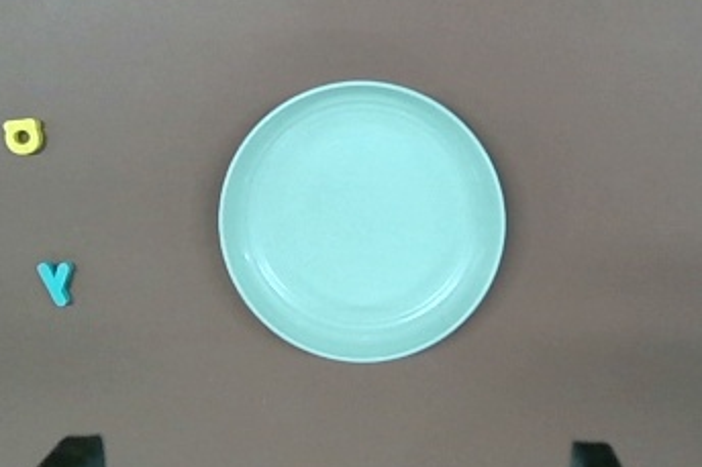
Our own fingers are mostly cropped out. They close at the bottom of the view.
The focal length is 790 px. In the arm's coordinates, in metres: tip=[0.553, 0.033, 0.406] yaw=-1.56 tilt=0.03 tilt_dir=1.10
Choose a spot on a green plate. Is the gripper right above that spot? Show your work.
Green plate: at (362, 221)
Going straight down, the gripper lands at: (393, 198)
Gap right in the image: about -0.023 m
Gap up in the image: about -0.016 m
Image right, in the arm's axes = (cos(yaw), sin(yaw)) = (cos(-1.56), sin(-1.56)) = (0.011, -1.000)
Image up, in the arm's axes = (-sin(yaw), cos(yaw)) = (1.000, 0.011)
Move = gap right * image right + gap up * image up = -0.023 * (0.011, -1.000) + (-0.016) * (1.000, 0.011) = (-0.016, 0.023) m
New position = tip + move = (0.553, 0.033) + (-0.016, 0.023) = (0.537, 0.056) m
Distance to move = sqrt((-0.016)^2 + 0.023^2) = 0.028 m
Lined up (within 0.02 m)? 0.028 >= 0.02, so no
